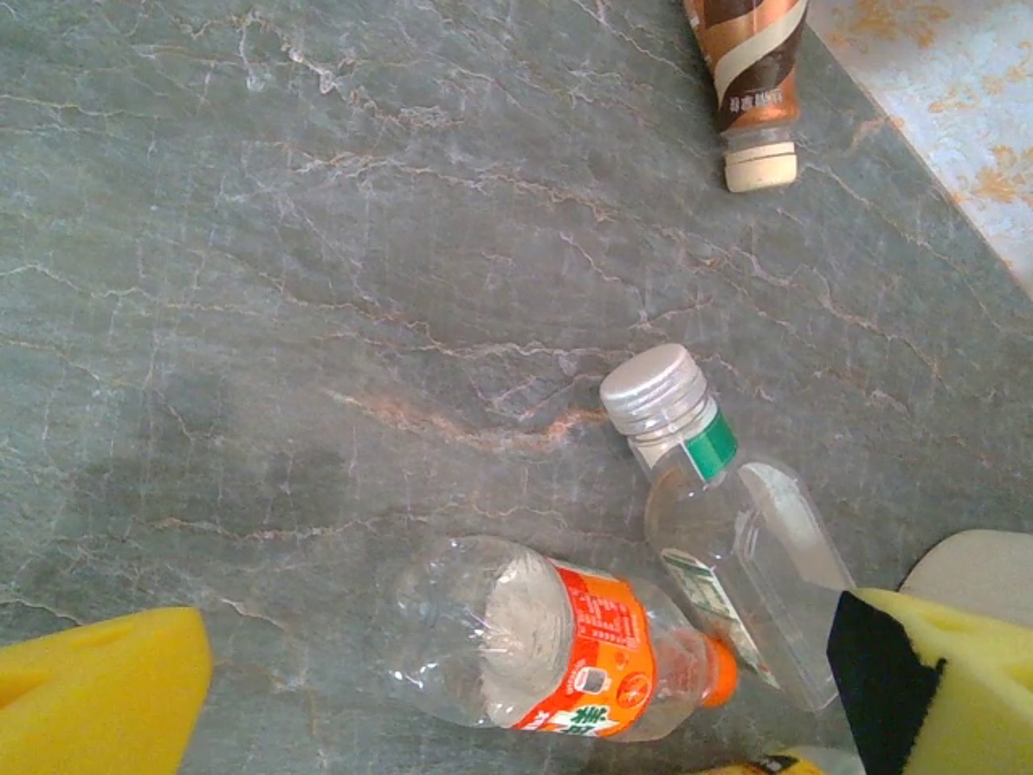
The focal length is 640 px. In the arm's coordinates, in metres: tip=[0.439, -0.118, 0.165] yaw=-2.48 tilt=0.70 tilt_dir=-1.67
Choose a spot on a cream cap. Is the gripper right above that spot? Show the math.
Cream cap: pixel (762, 168)
Where the gripper would land: (308, 503)
Error right in the image ≈ 0.202 m
Error up in the image ≈ 0.143 m
Image right, in the arm's axes = (cos(yaw), sin(yaw)) = (cos(-2.48), sin(-2.48)) = (-0.789, -0.614)
Image up, in the arm's axes = (-sin(yaw), cos(yaw)) = (0.614, -0.789)
Move = error right · image right + error up · image up = 0.202 · (-0.789, -0.614) + 0.143 · (0.614, -0.789) = (-0.072, -0.237) m
New position = tip + move = (0.439, -0.118) + (-0.072, -0.237) = (0.367, -0.355) m
Distance to move = √((-0.072)² + (-0.237)²) = 0.248 m
Lined up (within 0.02 m)? 0.248 ≥ 0.02, so no
